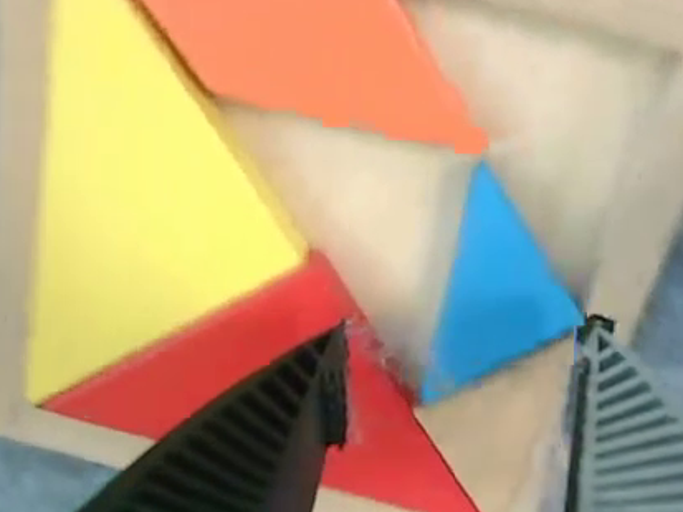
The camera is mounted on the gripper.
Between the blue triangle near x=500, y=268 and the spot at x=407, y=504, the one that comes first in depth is the blue triangle near x=500, y=268.
